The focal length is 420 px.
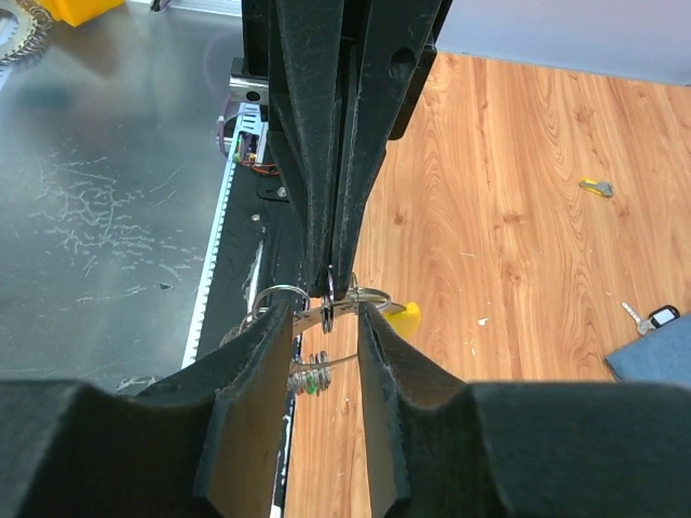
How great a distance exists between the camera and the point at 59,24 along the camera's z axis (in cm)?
65.6

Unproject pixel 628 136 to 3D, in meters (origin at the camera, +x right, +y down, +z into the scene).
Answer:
(0.482, -0.202, 0.699)

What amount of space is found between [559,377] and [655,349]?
5.20 inches

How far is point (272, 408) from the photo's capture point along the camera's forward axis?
0.101 meters

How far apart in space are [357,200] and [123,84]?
63.5cm

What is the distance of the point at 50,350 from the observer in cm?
46.5

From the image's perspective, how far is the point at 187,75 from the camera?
64.6cm

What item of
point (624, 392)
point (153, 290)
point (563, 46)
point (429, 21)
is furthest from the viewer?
point (563, 46)

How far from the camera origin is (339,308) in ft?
0.514

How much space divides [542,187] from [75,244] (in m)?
0.654

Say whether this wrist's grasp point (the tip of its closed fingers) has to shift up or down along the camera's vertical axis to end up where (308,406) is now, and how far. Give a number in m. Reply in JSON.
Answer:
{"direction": "down", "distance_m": 0.150}

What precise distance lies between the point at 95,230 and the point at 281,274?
0.791 feet

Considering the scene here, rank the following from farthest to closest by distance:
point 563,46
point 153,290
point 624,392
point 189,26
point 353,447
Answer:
point 563,46 > point 189,26 > point 153,290 > point 353,447 > point 624,392

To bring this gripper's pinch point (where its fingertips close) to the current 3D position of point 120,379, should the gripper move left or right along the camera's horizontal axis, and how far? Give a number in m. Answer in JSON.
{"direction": "left", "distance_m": 0.239}

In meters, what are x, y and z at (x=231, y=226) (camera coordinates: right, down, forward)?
(-0.145, -0.040, 0.550)

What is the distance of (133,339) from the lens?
48.0 cm

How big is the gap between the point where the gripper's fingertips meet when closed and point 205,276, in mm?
404

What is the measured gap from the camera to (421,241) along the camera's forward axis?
57.6 centimetres

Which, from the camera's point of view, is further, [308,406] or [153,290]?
[153,290]

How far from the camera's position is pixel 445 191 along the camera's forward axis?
61.3 centimetres

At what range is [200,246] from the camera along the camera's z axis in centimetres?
53.4

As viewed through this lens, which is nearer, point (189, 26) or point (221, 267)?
point (221, 267)

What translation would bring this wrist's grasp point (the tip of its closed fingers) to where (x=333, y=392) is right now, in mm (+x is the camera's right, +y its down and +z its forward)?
(-4, 137, 333)

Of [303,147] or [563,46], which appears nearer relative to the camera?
[303,147]

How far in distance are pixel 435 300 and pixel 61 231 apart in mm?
481

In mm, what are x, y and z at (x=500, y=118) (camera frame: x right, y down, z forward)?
(259, -226, 684)

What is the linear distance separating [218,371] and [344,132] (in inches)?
3.29
